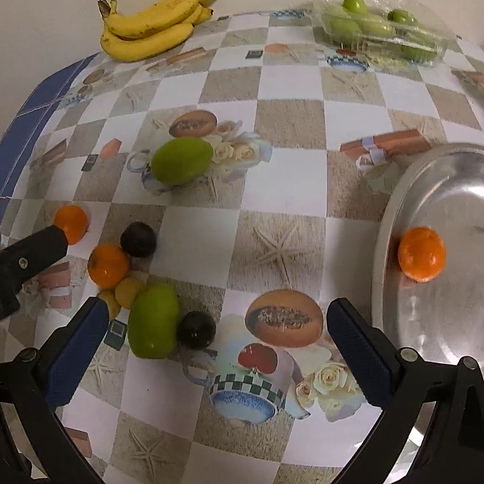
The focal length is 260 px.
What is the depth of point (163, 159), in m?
0.199
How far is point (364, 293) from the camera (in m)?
0.149
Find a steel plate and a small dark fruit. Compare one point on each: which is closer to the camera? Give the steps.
Steel plate: pixel (426, 311), depth ≈ 12.6 cm
Small dark fruit: pixel (138, 239), depth ≈ 19.3 cm
Comparison: 12.6 < 19.3
Closer: steel plate
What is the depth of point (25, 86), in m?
0.540
